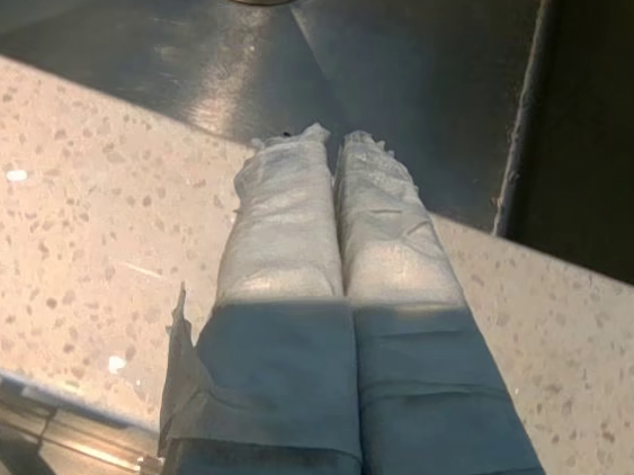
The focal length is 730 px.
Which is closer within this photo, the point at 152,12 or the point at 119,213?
the point at 119,213

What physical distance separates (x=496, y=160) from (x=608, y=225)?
154 mm

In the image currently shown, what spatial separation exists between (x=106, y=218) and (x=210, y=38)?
32.4 centimetres

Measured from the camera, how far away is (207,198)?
0.782 feet

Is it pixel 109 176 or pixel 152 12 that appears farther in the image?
pixel 152 12

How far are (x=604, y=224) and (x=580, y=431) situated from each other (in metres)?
0.177

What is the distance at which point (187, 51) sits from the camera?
514mm

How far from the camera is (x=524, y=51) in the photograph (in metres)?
0.569

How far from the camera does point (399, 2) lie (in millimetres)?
564

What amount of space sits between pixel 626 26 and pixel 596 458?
31.9 centimetres

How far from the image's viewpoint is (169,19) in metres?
0.521

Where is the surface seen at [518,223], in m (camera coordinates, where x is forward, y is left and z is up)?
(0.499, -0.132, 0.010)

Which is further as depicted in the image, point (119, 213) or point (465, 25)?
point (465, 25)

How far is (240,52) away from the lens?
0.522 m

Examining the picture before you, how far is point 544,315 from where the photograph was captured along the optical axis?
24.9 cm

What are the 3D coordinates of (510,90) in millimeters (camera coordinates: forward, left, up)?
(553, -143, 111)

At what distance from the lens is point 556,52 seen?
563 millimetres

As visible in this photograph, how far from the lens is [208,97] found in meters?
0.503

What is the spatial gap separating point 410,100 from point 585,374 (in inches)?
12.75

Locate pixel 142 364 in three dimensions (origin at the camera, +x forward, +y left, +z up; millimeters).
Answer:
(216, 52, -37)

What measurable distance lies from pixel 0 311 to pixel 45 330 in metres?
0.015
